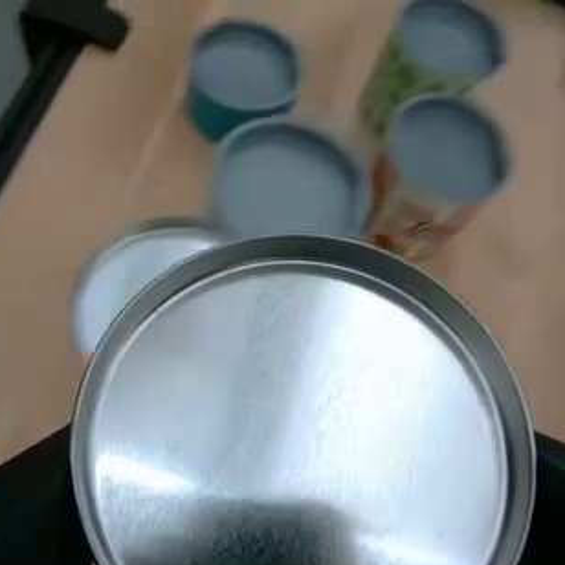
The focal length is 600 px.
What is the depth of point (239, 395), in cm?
8.8
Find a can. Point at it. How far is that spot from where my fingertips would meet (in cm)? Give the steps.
Where the fingertips would meet: at (296, 436), depth ≈ 10.9 cm
Can: at (296, 457), depth ≈ 8.5 cm
Forward = object depth − fingertip depth = 8.5 − 10.9 = -2.4 cm
Right of the fingertips ≈ -0.2 cm
Down from the fingertips ≈ -0.1 cm
Total distance = √(forward² + right² + down²) = √((-2.4)² + (-0.2)² + (-0.1)²) = 2.4 cm
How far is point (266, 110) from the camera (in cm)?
31.4
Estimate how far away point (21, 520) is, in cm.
7.1
